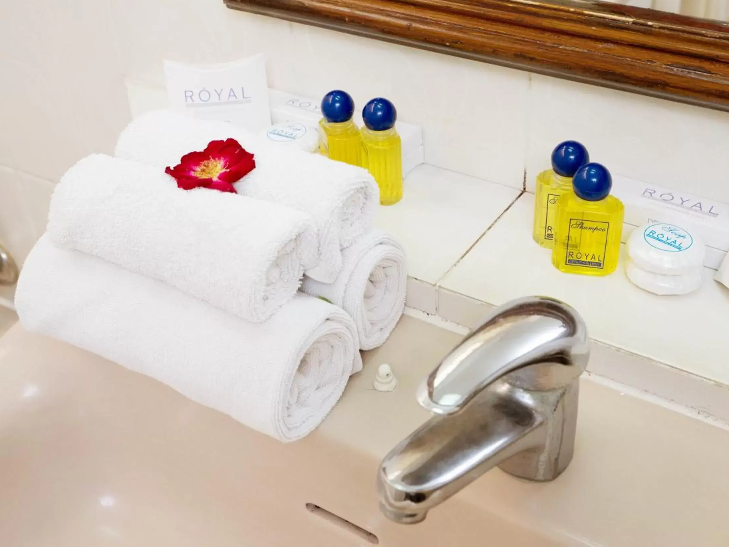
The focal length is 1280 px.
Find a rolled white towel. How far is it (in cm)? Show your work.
Position in the image: (195, 338)
Edge pixels: (18, 281), (345, 386)
Span in pixels = √((345 - 18)² + (386 - 281)²) = 343 px
Physical span ≈ 21.2 cm
Distance from the camera = focal length × physical span / span in pixels = 1280 × 21.2 / 343 = 79.1 cm
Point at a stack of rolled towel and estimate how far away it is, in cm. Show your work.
Position in the image: (219, 273)
Edge pixels: (45, 234), (398, 317)
Span in pixels = √((398 - 45)² + (317 - 234)²) = 363 px
Physical span ≈ 22.6 cm
Distance from the camera = focal length × physical span / span in pixels = 1280 × 22.6 / 363 = 79.7 cm
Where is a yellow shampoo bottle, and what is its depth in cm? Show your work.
Position in the image: (588, 225)
Edge pixels: (583, 273), (594, 163)
Span in pixels = √((594 - 583)² + (273 - 163)²) = 111 px
Physical span ≈ 7.3 cm
Distance from the camera = focal length × physical span / span in pixels = 1280 × 7.3 / 111 = 84.2 cm
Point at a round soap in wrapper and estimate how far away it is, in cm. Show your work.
Position in the image: (666, 249)
Edge pixels: (627, 243), (705, 255)
Span in pixels = √((705 - 627)² + (255 - 243)²) = 79 px
Physical span ≈ 5.1 cm
Distance from the camera = focal length × physical span / span in pixels = 1280 × 5.1 / 79 = 82.6 cm
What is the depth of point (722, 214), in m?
0.847
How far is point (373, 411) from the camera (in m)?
0.818
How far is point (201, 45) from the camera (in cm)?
101.7
